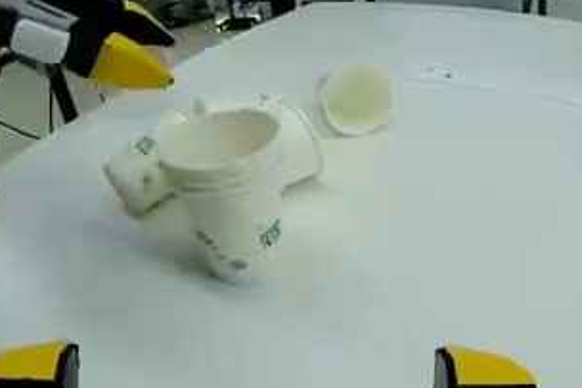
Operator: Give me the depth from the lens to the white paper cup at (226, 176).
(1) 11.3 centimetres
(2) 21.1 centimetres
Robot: (2) 21.1 centimetres
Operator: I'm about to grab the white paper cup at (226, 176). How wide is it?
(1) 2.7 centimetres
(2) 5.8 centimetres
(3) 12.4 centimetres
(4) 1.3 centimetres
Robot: (2) 5.8 centimetres
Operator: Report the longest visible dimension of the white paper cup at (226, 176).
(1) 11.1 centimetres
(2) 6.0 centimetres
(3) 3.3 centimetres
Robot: (1) 11.1 centimetres
